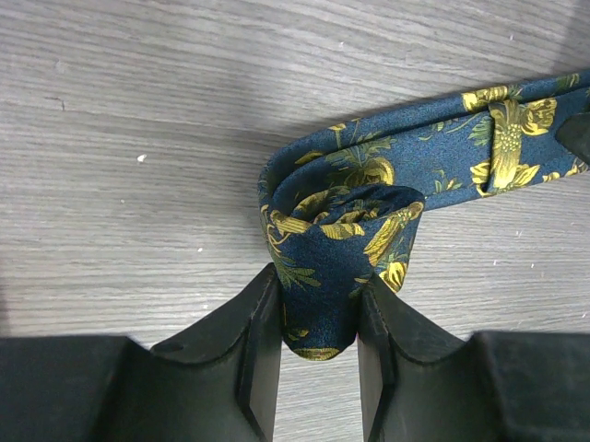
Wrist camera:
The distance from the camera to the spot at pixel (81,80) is 5.4 in.
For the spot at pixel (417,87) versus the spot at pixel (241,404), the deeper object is the spot at pixel (417,87).
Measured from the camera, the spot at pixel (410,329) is 3.2 in away.
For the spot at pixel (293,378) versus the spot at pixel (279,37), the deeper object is the spot at pixel (293,378).
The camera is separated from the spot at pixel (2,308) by 6.3 in.
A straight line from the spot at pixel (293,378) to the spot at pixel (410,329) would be 6.4 in long.
